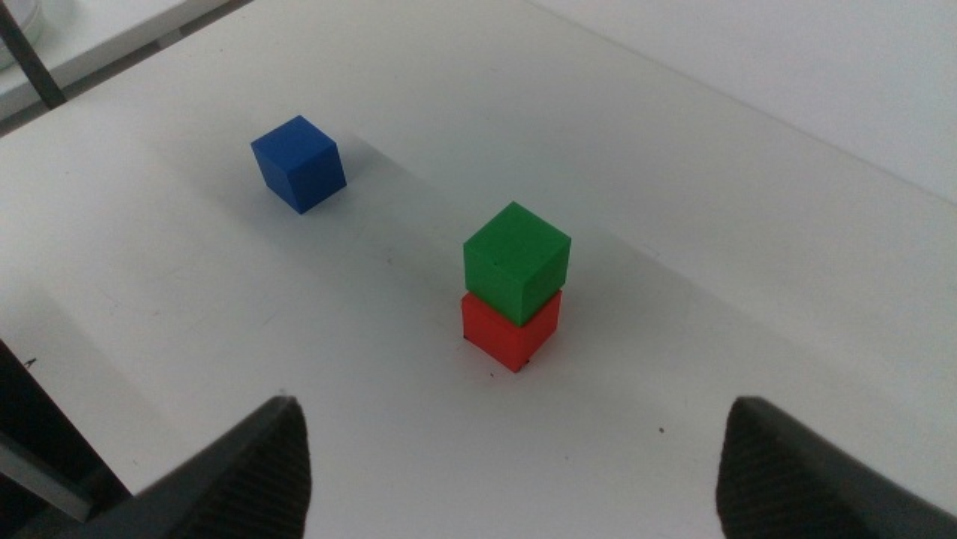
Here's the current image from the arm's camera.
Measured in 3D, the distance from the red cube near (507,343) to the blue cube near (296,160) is 22.9 cm.
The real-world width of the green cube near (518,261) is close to 6.5 cm.
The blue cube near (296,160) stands 5.1 cm high.
